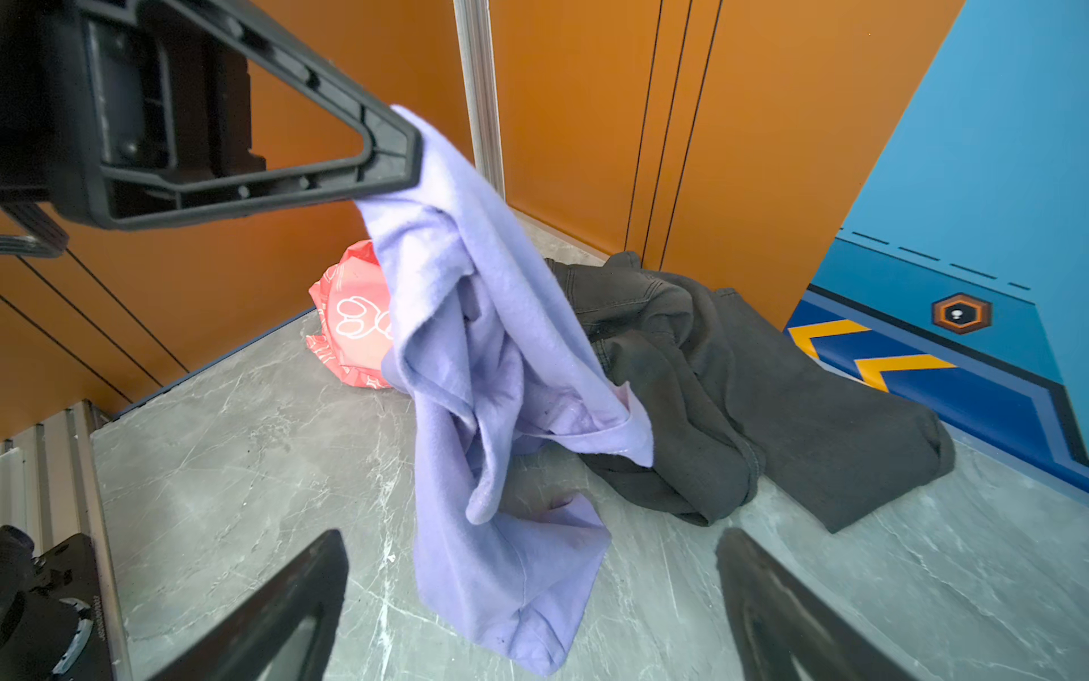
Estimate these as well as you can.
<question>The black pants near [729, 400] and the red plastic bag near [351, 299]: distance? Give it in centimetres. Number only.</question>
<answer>43.6</answer>
